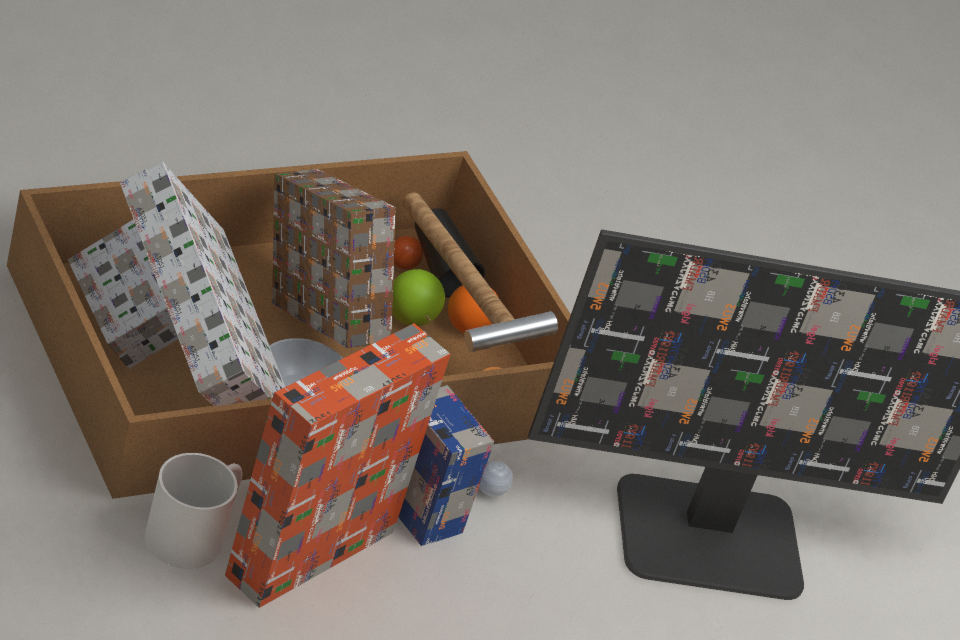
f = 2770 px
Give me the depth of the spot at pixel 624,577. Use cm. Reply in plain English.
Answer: It's roughly 322 centimetres from the lens.
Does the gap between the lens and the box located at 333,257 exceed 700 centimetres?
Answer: no
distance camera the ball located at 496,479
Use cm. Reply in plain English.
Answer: Around 324 centimetres.
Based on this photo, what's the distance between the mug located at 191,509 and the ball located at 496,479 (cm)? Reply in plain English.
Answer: My estimate is 41 centimetres.
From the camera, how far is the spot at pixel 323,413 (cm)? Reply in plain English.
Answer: The camera is 288 centimetres from the spot at pixel 323,413.
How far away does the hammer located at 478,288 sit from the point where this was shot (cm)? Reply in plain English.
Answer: The camera is 334 centimetres from the hammer located at 478,288.
